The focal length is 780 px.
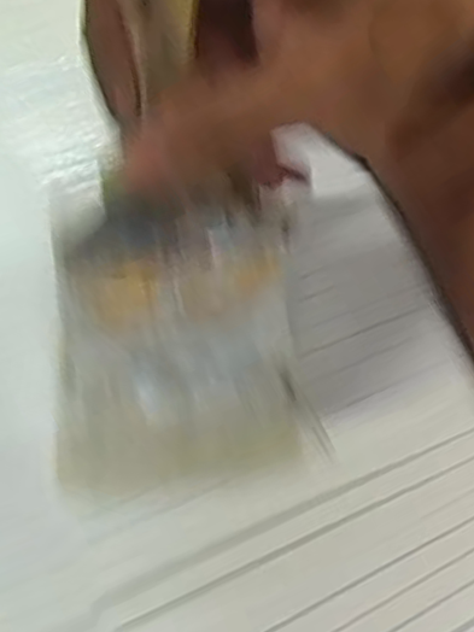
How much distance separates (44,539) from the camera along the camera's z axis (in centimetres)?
24.9

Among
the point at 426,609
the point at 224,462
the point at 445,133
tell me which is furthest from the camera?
the point at 445,133

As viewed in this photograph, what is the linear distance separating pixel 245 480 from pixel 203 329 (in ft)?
0.17

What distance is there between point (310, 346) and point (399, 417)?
4.2cm

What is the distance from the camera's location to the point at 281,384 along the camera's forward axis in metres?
0.27

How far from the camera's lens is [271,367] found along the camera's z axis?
10.58 inches

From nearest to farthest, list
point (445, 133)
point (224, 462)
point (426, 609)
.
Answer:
point (426, 609)
point (224, 462)
point (445, 133)

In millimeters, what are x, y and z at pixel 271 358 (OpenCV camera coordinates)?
(13, 14, 268)

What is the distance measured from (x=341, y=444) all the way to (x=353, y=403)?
0.02m

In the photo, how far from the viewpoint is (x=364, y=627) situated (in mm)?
237

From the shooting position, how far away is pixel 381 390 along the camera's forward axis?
0.29m

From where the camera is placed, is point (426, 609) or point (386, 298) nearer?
point (426, 609)

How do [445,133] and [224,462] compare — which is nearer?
[224,462]

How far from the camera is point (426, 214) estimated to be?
11.76 inches

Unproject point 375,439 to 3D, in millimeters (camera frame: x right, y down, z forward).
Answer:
(49, 43, 275)

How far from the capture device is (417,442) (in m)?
0.28

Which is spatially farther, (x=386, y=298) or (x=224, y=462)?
(x=386, y=298)

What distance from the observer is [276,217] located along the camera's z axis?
0.25 meters

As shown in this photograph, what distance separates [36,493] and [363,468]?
10.7 centimetres

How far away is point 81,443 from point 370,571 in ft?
0.33

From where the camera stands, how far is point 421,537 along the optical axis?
0.26 m

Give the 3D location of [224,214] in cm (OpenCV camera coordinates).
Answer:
(-0.3, -3.2, 24.1)

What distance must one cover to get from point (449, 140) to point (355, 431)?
0.12 meters
